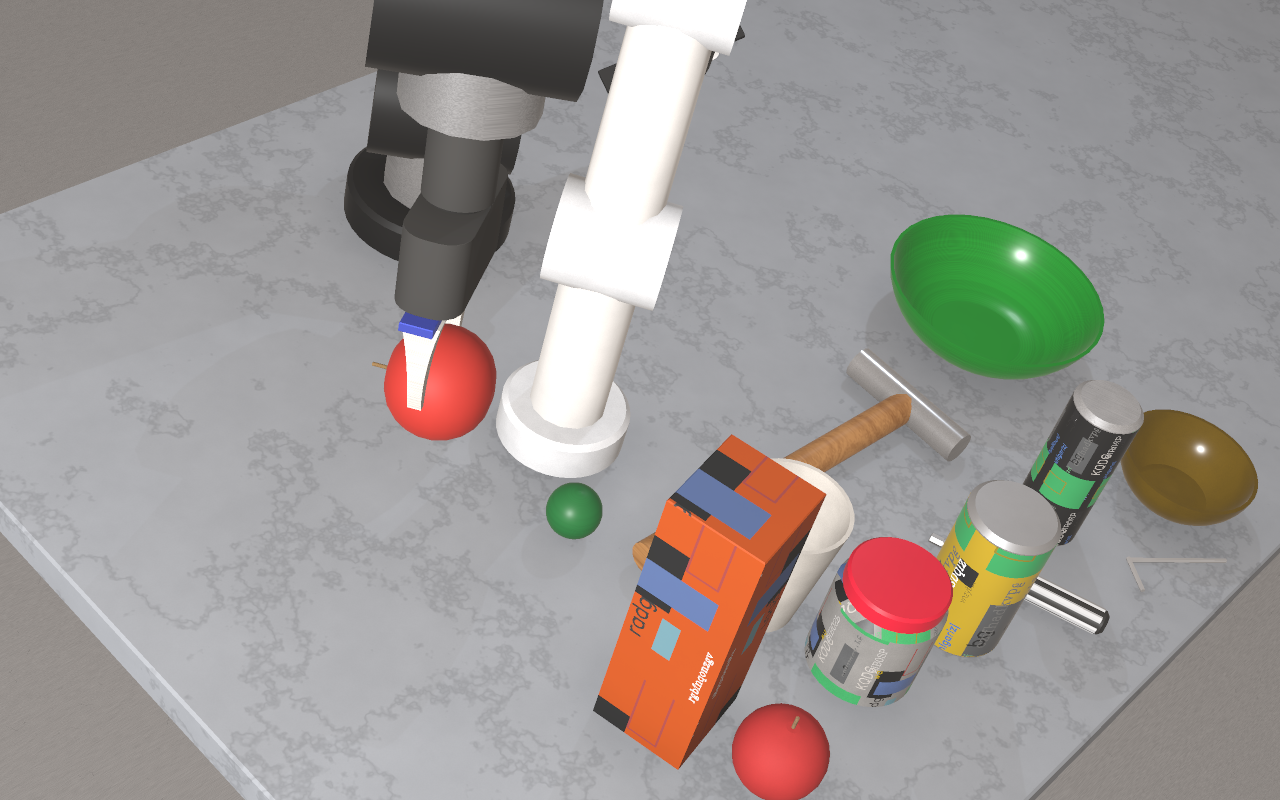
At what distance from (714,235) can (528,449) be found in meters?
0.340

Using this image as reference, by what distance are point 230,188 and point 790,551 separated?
0.626m

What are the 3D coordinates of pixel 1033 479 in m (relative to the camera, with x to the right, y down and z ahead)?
(0.293, 0.059, 1.336)

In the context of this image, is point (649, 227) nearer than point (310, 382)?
Yes

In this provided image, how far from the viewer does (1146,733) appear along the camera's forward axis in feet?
7.917

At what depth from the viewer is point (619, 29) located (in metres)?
1.725

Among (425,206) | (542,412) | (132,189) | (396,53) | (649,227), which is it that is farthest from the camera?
(132,189)

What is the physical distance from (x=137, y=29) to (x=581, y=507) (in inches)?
81.15

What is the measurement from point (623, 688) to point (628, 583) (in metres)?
0.125

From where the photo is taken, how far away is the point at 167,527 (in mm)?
1189

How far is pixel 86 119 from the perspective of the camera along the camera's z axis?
2812mm

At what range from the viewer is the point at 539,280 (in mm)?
1445

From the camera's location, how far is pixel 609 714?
3.783 feet

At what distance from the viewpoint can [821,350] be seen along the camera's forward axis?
146.1cm

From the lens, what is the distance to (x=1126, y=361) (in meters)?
1.540

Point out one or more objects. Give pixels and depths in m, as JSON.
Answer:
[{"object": "screwdriver", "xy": [1060, 602], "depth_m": 1.298}, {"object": "ball", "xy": [574, 510], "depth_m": 1.232}]

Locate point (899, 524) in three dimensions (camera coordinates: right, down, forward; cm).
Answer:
(19.4, 9.3, 134.2)

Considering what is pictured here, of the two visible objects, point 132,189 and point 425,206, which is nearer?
point 425,206
